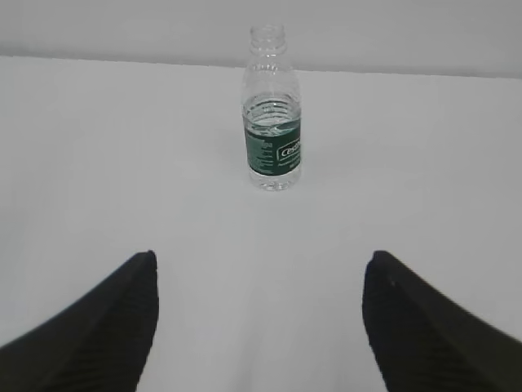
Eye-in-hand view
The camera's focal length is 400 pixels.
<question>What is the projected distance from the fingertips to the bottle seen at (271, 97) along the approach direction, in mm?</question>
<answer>Roughly 266 mm.</answer>
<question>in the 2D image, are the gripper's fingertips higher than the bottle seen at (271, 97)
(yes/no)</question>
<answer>No.</answer>
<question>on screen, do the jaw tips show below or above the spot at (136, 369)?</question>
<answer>Above.</answer>
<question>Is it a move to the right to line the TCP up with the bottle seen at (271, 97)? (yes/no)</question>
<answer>Yes.</answer>
